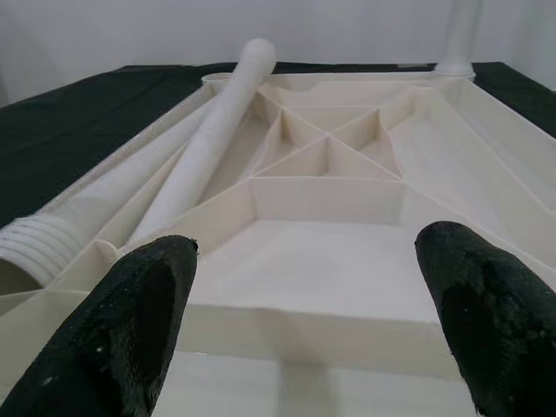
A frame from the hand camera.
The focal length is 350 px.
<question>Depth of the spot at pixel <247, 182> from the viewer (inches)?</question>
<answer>9.2</answer>
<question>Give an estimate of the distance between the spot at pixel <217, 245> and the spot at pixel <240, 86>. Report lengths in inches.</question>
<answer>7.6</answer>
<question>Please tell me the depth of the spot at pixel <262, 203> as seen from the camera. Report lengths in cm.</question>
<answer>23.8</answer>
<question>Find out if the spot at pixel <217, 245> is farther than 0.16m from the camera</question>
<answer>Yes.</answer>
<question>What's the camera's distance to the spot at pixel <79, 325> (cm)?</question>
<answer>6.0</answer>
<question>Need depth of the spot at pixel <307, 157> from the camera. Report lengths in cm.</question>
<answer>26.9</answer>
